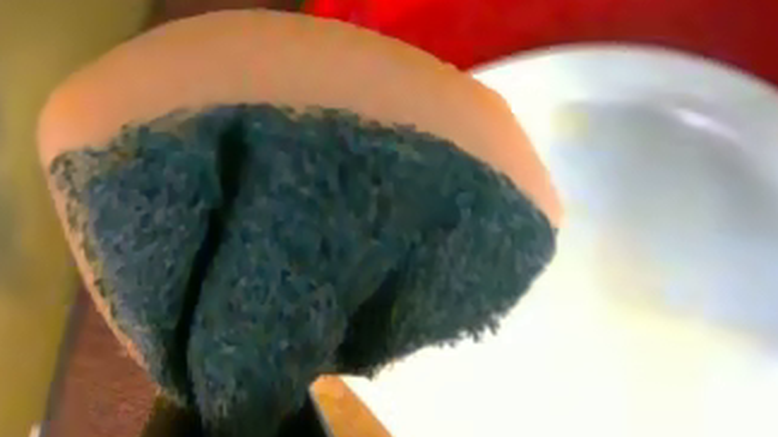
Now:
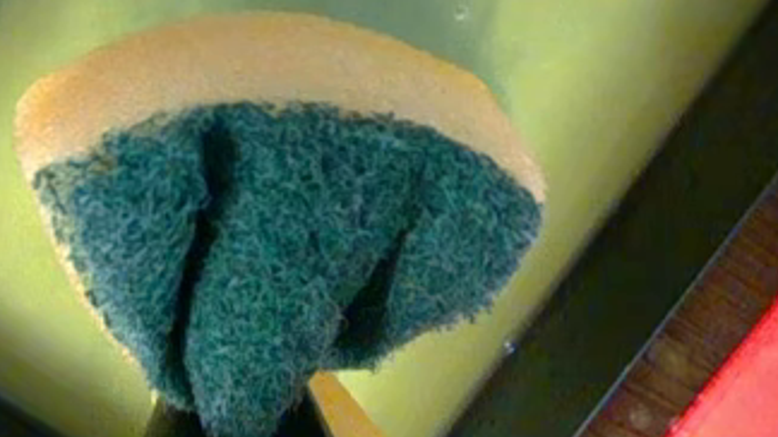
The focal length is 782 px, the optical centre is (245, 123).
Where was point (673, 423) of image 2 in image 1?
hidden
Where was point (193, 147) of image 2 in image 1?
moved
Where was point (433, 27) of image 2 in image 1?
out of view
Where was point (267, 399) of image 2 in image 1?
on the gripper
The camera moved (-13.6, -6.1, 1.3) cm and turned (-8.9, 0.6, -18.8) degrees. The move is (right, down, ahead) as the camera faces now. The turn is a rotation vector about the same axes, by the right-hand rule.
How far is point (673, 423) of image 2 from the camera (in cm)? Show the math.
Match in image 1: hidden, so can't triangulate
Estimated depth ≈ 22.3 cm
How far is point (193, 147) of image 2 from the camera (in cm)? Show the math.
Match in image 1: it moved, so can't triangulate
Estimated depth ≈ 7.1 cm
